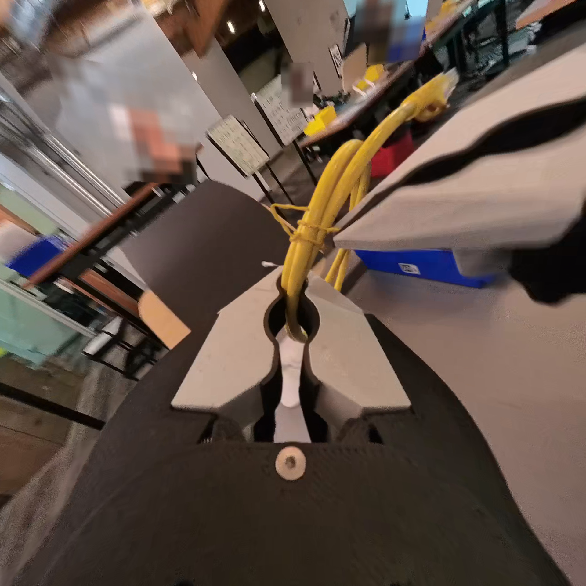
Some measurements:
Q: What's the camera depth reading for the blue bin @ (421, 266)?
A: about 50.0 cm
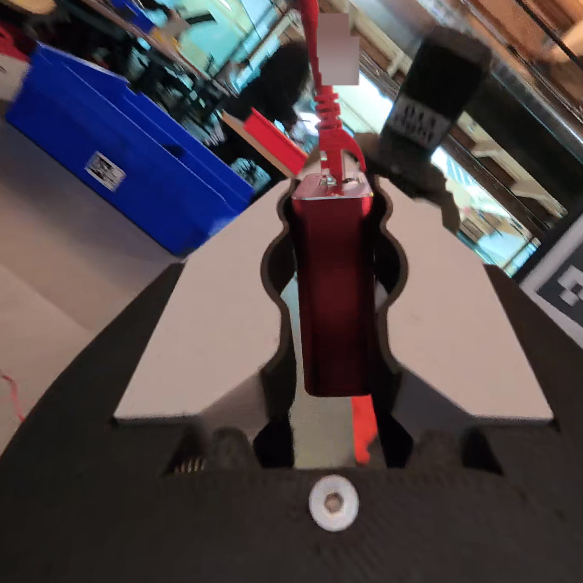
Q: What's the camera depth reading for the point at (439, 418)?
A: about 6.7 cm
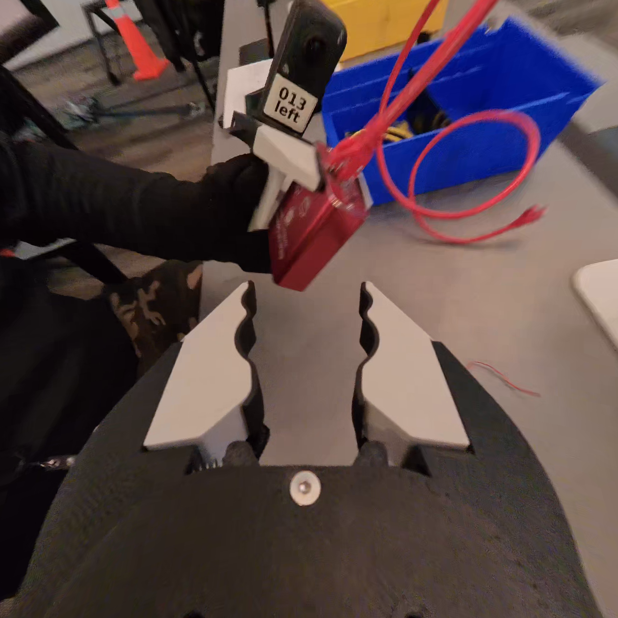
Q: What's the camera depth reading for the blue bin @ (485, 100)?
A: about 44.8 cm
